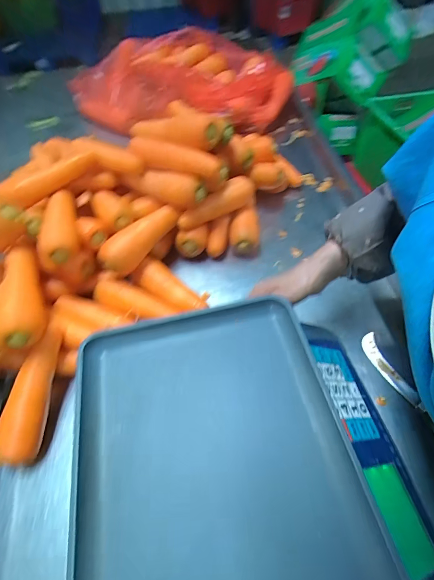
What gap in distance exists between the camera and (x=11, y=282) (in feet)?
1.302

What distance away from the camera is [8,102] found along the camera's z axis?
112.3 cm

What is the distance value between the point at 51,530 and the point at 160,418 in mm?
207

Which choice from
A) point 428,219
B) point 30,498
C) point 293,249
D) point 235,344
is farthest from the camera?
point 293,249

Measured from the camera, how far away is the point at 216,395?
32.4 centimetres

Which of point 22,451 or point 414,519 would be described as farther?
point 22,451

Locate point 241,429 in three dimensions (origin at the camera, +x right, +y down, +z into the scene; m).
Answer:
(0.024, 0.139, 0.313)

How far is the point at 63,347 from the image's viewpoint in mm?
450

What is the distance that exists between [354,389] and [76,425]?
318 millimetres

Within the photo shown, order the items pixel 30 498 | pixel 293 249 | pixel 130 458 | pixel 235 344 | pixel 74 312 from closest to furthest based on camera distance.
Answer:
1. pixel 130 458
2. pixel 235 344
3. pixel 30 498
4. pixel 74 312
5. pixel 293 249

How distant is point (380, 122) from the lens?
4.020 ft

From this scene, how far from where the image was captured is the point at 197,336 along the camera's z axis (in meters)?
0.346

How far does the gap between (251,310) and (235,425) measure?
0.122 metres

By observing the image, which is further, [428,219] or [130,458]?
[130,458]

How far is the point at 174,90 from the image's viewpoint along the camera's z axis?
0.732 meters

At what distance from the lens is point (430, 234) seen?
259 millimetres

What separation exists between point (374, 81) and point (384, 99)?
0.087 m

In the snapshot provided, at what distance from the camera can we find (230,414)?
0.318 m

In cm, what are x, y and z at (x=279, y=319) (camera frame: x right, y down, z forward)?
(7.0, 3.4, 35.4)

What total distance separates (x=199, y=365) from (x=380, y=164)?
1.404 meters

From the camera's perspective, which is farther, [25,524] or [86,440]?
[25,524]

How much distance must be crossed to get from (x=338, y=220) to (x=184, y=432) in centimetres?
29.2

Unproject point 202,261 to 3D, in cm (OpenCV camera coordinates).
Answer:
(-2.7, -5.2, 58.2)
